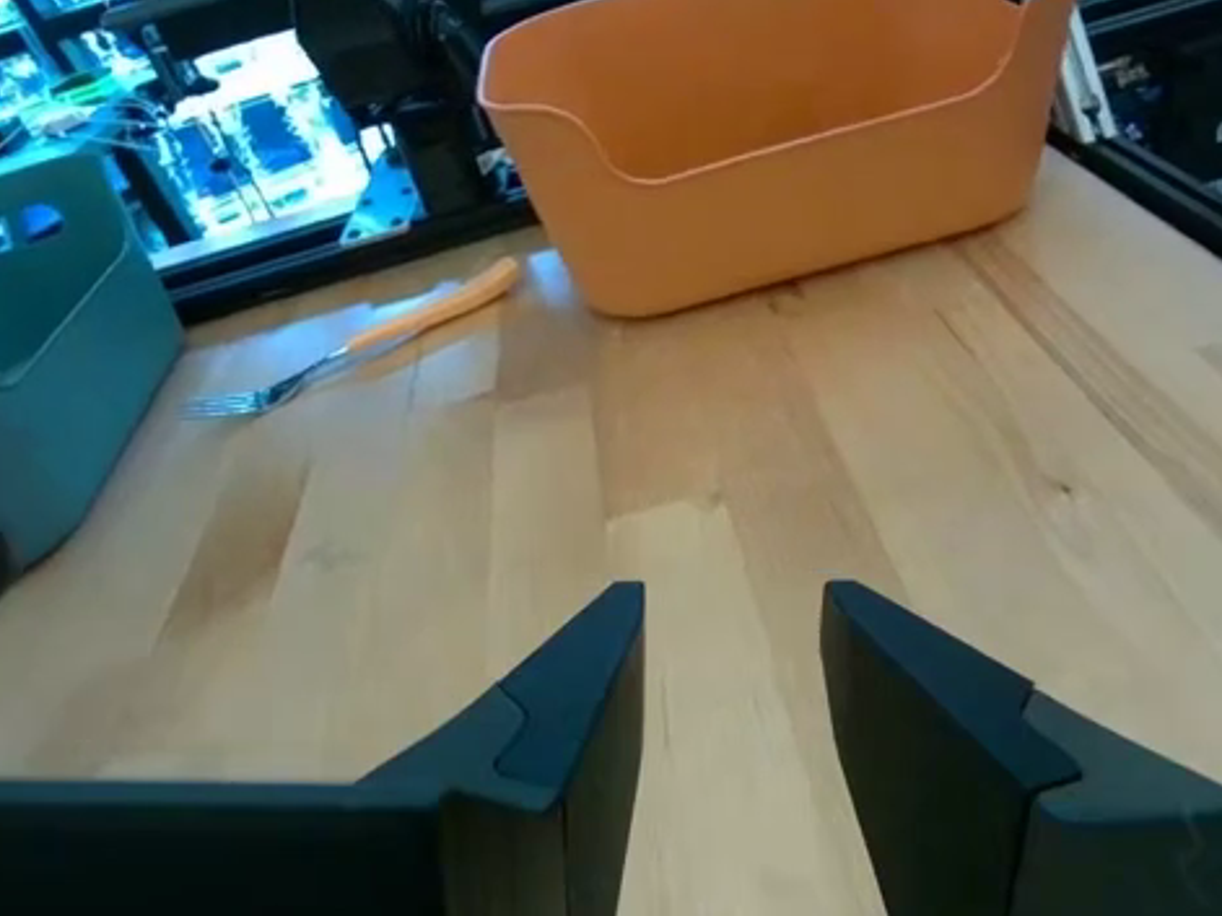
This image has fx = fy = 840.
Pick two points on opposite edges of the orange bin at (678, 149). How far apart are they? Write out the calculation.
Actual span ≈ 24.6 cm
Opposite edges: (512, 154), (1039, 154)
Apparent span = 1039 - 512 = 527 px
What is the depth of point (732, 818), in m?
0.224
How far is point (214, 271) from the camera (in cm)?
59.8
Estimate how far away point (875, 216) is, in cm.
39.7
